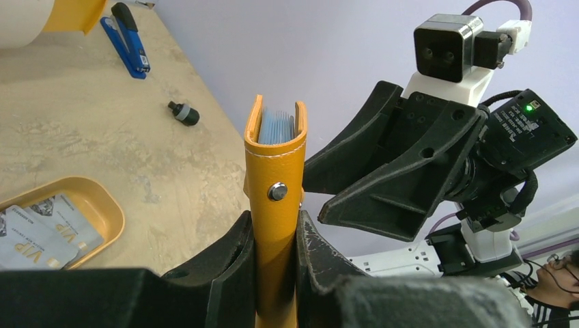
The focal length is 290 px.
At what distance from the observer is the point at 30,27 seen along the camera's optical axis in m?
0.344

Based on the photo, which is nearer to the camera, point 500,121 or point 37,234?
point 500,121

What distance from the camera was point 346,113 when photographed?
71.9cm

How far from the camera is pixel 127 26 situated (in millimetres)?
588

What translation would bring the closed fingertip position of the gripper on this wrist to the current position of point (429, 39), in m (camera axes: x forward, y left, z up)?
(0.069, -0.109, 0.119)

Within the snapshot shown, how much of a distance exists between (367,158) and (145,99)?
52.9cm

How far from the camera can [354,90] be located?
27.52 inches

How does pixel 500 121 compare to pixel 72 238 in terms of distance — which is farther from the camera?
pixel 72 238

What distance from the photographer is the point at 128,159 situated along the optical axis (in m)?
0.498

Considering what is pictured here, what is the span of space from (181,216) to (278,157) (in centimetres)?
48.8

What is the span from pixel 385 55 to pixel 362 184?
1.847 feet

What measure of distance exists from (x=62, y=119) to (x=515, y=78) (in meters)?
0.847

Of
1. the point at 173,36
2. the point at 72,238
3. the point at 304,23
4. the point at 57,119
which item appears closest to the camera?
the point at 72,238

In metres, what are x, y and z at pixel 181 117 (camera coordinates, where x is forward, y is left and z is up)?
(0.629, 0.242, 0.105)

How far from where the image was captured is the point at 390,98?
229 mm

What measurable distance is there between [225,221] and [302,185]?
0.430 meters

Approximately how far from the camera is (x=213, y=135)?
28.10 inches

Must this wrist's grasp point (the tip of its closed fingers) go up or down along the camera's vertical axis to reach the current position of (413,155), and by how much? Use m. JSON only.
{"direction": "up", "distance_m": 0.032}

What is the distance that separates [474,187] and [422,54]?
0.132 metres

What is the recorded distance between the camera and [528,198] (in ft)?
0.953

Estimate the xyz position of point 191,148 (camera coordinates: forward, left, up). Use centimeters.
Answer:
(63.4, 22.2, 3.9)

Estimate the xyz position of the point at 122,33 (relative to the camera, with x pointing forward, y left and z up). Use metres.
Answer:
(0.593, 0.350, 0.271)

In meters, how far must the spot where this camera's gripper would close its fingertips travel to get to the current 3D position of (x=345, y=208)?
0.052

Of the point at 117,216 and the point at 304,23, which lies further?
the point at 304,23

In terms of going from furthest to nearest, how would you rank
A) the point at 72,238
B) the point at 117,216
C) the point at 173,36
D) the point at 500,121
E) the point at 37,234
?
the point at 173,36
the point at 117,216
the point at 72,238
the point at 37,234
the point at 500,121

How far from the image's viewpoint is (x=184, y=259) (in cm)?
48.7

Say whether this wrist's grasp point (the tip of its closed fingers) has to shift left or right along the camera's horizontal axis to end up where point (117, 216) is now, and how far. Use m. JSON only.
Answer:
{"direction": "left", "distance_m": 0.237}
